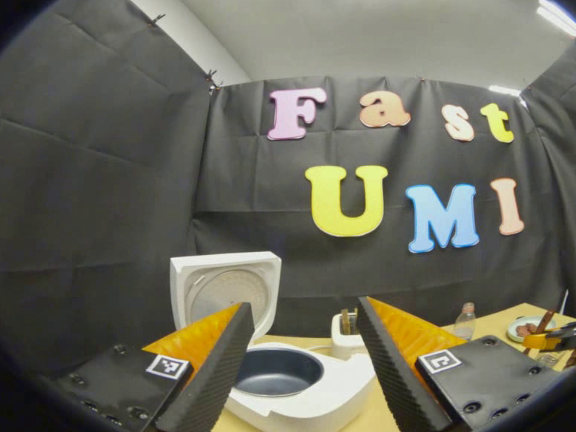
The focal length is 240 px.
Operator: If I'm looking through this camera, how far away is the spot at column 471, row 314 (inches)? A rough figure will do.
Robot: about 15 inches
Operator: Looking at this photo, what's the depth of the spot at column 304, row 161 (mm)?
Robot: about 1029 millimeters
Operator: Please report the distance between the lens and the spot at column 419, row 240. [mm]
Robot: about 869 millimeters
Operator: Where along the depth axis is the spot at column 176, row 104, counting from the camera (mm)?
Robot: about 938 millimeters
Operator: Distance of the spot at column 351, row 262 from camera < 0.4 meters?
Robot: no
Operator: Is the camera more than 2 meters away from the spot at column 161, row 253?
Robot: no
